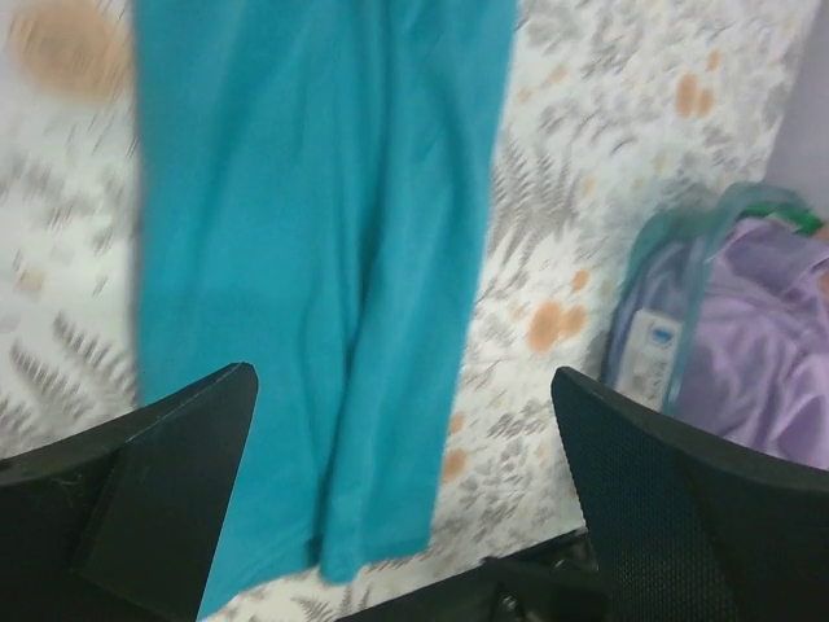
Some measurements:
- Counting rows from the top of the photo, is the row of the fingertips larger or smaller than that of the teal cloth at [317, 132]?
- The row number is larger for the fingertips.
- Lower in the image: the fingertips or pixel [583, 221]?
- In the image, the fingertips appear lower than pixel [583, 221].
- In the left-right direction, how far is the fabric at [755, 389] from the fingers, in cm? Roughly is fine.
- 29 cm to the right, approximately.
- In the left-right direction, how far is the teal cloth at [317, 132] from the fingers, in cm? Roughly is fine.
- 4 cm to the left, approximately.
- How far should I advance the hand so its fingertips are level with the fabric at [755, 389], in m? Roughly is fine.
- 0.14 m in the pointing direction.
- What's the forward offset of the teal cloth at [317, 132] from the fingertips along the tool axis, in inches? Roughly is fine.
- 6 in ahead.
